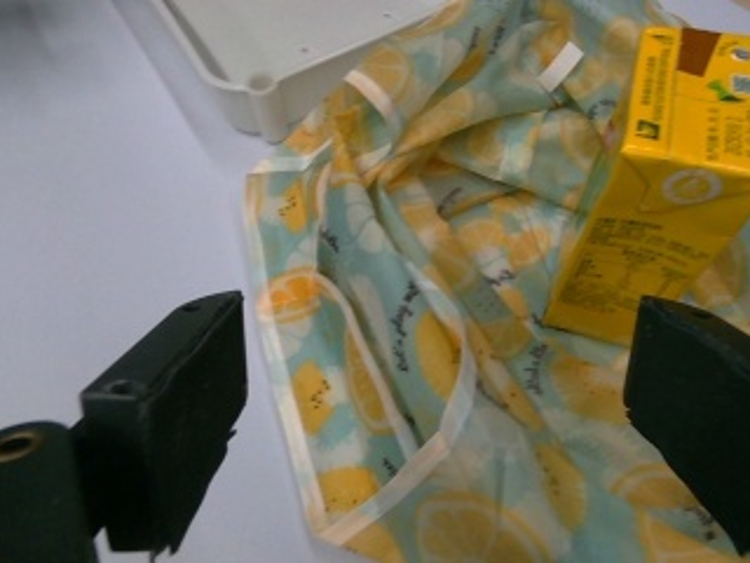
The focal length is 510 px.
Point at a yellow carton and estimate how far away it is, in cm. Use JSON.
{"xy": [685, 174], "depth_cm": 13.7}
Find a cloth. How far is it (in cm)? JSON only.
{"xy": [472, 451], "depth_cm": 14.6}
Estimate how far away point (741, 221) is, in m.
0.14
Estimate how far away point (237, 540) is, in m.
0.19
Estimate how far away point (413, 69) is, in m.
0.21
